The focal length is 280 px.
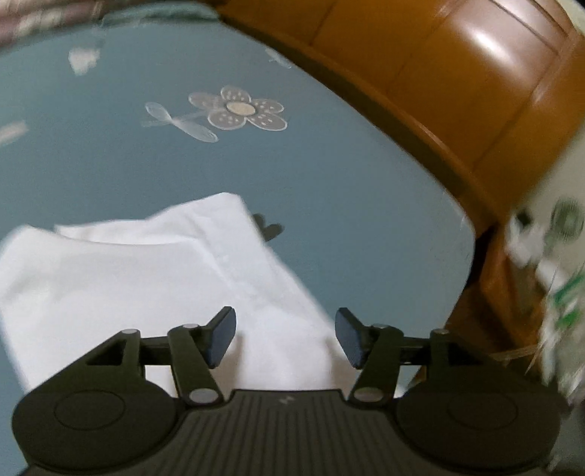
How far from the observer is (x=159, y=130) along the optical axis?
1.029 ft

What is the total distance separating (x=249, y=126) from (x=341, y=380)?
358 millimetres

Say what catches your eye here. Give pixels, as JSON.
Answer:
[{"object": "folded bedding", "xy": [37, 19]}, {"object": "clutter", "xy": [553, 278]}]

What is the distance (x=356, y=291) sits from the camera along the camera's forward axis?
0.931 ft

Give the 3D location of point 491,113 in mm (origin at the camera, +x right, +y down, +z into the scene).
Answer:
(434, -273, 448)

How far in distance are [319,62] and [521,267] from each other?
684 millimetres

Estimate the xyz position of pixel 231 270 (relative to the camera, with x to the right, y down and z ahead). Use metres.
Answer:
(-0.051, 0.028, 0.232)

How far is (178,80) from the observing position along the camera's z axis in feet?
1.355

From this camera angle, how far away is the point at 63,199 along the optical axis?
0.671 feet

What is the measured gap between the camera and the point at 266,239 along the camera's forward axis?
27.8 cm

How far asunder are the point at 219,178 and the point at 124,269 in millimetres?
153

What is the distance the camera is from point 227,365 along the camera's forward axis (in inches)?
7.30

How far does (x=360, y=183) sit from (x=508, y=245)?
0.363m

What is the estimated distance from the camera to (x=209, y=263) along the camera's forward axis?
22.8cm

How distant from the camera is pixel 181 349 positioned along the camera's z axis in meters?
0.086

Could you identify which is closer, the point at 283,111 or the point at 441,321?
the point at 441,321

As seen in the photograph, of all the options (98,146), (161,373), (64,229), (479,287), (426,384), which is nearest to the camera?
(426,384)

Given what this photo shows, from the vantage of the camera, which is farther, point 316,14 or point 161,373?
point 316,14
